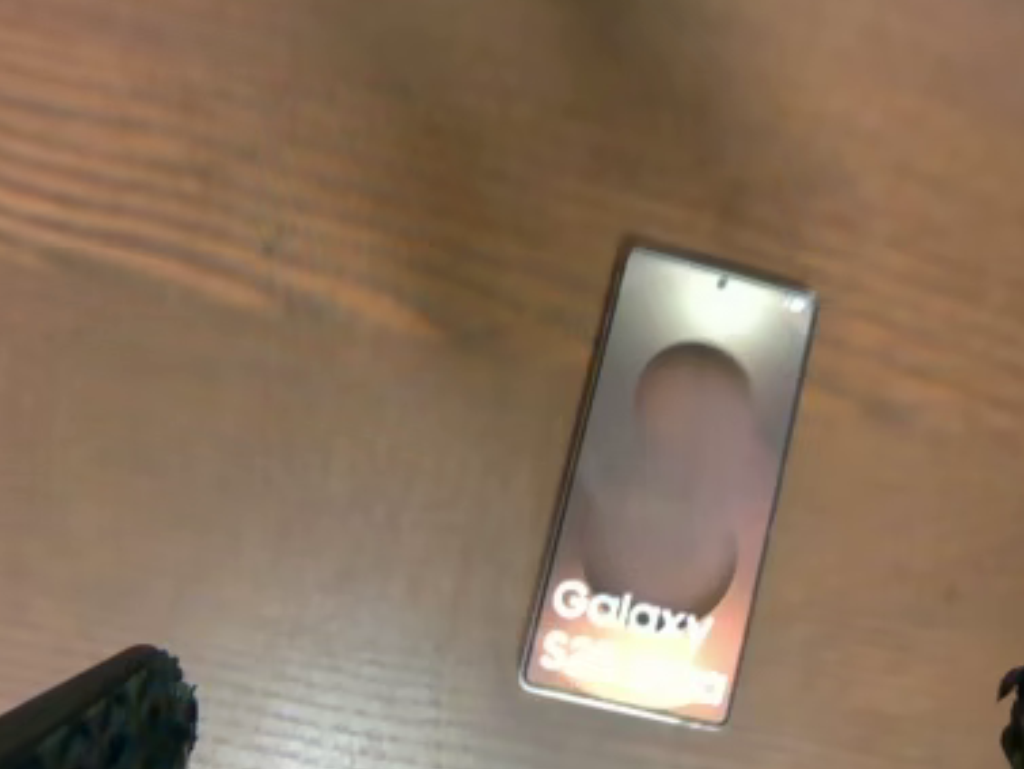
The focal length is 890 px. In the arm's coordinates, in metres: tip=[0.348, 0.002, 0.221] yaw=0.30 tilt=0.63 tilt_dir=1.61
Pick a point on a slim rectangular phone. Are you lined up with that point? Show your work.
Slim rectangular phone: pixel (642, 610)
Spot straight below the gripper: (488, 578)
Gap right in the picture: about 0.054 m
Gap up in the picture: about -0.011 m
Picture right, in the arm's axes = (cos(yaw), sin(yaw)) = (cos(0.30), sin(0.30)) = (0.955, 0.296)
Picture up, in the arm's axes = (-sin(yaw), cos(yaw)) = (-0.296, 0.955)
Move = gap right * picture right + gap up * picture up = 0.054 * (0.955, 0.296) + (-0.011) * (-0.296, 0.955) = (0.055, 0.005) m
Target = tip + move = (0.348, 0.002) + (0.055, 0.005) = (0.403, 0.007) m
Distance to move = sqrt(0.055^2 + 0.005^2) = 0.055 m
Lined up (within 0.02 m)? 0.055 >= 0.02, so no
